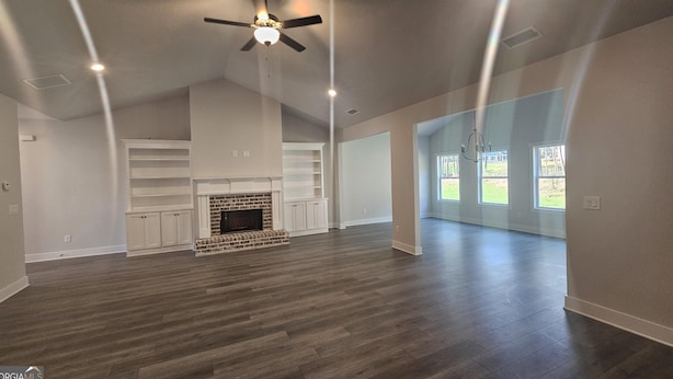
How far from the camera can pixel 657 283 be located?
2487mm

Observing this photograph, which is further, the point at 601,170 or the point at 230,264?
the point at 230,264

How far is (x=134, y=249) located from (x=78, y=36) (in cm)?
395

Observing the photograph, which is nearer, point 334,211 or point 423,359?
point 423,359

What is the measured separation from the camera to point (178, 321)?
300 centimetres

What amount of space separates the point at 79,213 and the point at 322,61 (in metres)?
5.55

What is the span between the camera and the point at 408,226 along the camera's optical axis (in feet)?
18.0

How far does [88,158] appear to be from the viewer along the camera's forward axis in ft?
19.0

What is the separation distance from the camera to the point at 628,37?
2.56 meters

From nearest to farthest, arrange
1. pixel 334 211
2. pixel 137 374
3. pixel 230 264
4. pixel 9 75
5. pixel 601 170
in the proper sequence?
pixel 137 374 < pixel 601 170 < pixel 9 75 < pixel 230 264 < pixel 334 211

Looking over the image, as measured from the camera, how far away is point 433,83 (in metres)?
4.30

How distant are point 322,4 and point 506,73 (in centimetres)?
236

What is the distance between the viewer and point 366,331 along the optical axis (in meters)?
2.71

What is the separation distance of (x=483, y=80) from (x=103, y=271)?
21.1 ft

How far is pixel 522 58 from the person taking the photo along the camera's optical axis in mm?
3260

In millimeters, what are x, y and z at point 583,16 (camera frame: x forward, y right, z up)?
(2526, 2122, 1483)

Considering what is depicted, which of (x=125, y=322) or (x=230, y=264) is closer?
(x=125, y=322)

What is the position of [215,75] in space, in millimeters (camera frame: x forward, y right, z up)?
(5868, -2428, 2296)

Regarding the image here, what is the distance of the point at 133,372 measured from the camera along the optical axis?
2.19m

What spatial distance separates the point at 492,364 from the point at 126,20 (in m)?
4.75

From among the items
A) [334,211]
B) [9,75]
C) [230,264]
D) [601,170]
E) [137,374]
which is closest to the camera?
[137,374]

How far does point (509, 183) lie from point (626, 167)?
5171 millimetres

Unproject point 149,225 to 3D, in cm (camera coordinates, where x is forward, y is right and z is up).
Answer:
(578, -369, -70)
